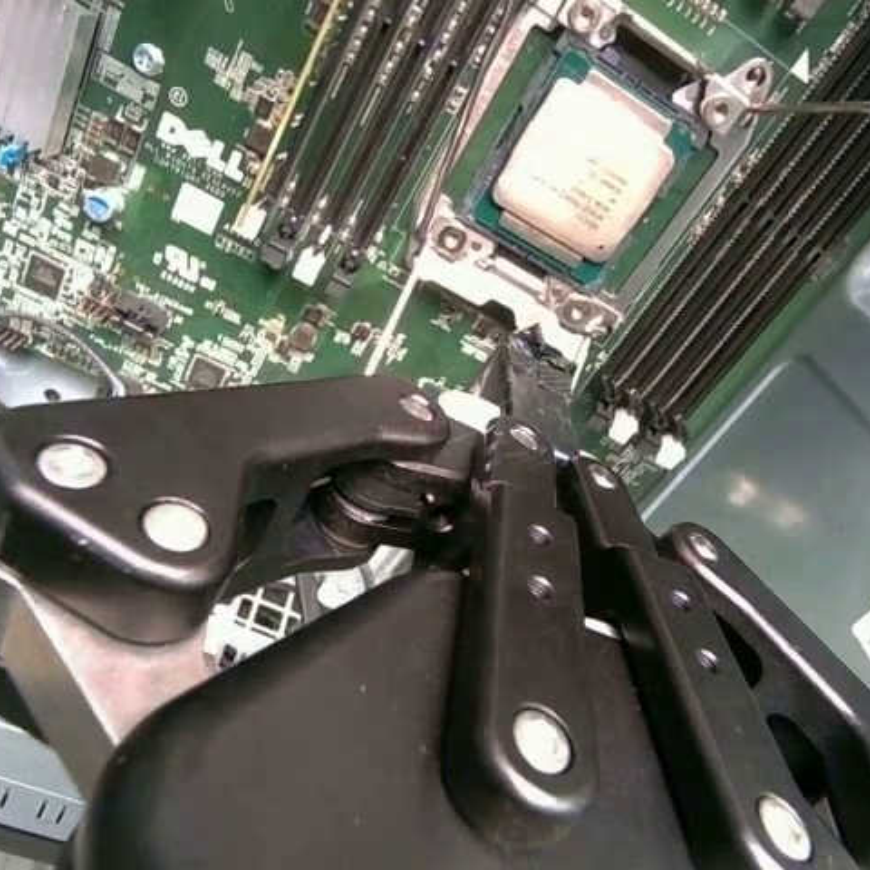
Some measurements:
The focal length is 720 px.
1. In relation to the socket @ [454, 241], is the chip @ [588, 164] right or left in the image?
right
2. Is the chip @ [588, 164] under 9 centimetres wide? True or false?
True
